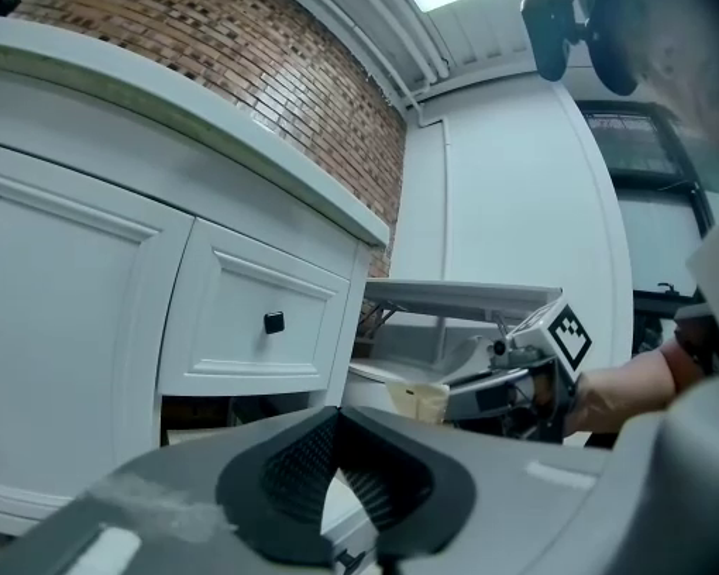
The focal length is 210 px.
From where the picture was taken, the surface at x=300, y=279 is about 12.8 inches away.
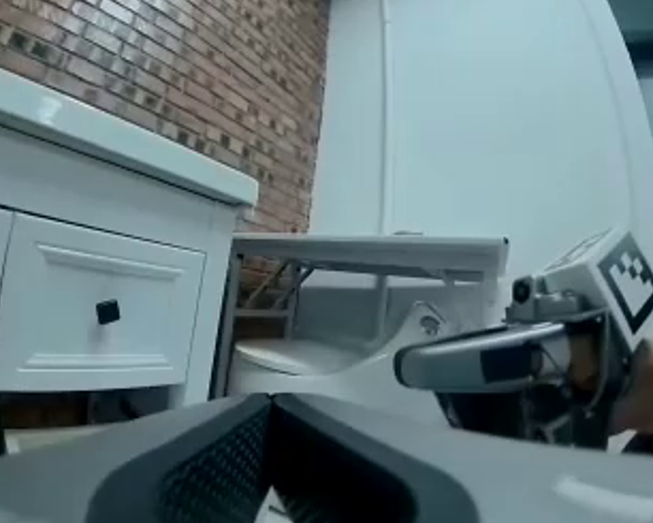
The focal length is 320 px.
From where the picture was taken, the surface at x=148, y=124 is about 30.7 inches away.
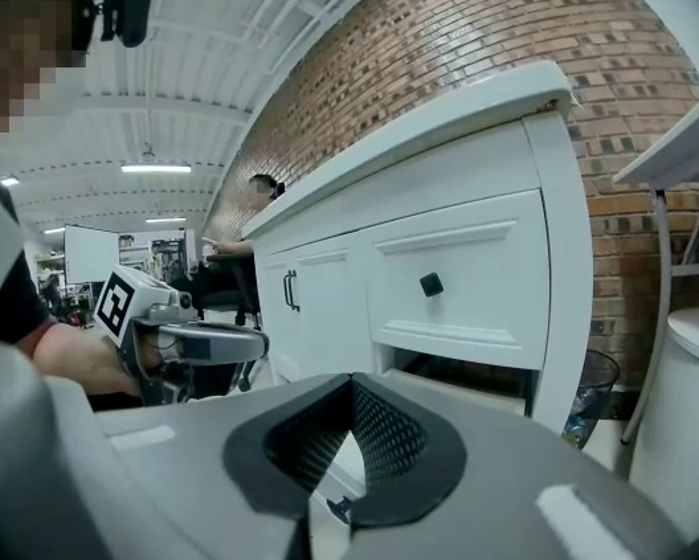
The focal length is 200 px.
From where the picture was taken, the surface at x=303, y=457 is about 2.5 inches away.
